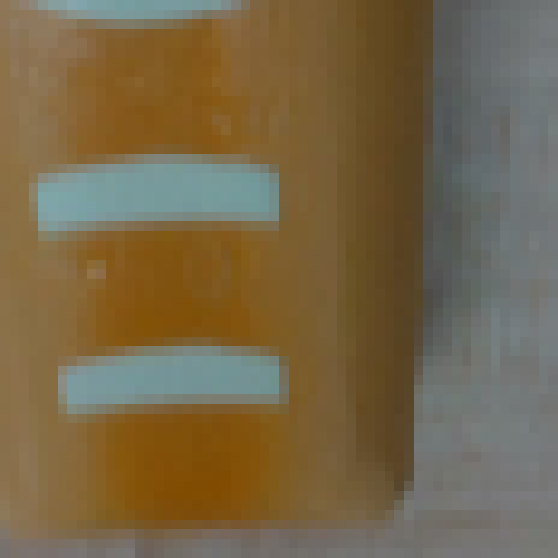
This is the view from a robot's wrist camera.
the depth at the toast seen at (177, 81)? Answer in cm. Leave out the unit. 9
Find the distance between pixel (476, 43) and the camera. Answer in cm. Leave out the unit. 12
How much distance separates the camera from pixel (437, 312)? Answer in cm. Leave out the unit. 13
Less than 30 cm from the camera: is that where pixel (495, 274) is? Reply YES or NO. YES
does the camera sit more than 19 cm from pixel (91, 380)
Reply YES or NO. NO
